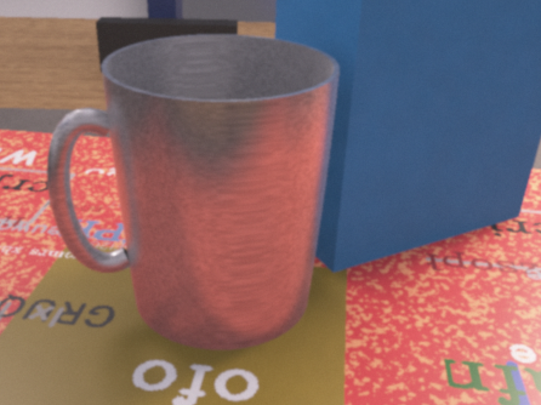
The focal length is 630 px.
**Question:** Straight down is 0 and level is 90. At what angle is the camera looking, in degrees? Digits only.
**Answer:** 62

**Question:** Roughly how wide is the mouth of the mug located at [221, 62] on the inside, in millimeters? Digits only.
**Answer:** 94

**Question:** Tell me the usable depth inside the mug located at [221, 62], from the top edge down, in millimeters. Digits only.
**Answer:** 111

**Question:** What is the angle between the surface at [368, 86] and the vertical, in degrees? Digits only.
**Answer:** 0

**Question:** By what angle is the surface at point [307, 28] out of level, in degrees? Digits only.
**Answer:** 90

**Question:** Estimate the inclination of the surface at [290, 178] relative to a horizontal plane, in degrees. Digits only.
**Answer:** 88

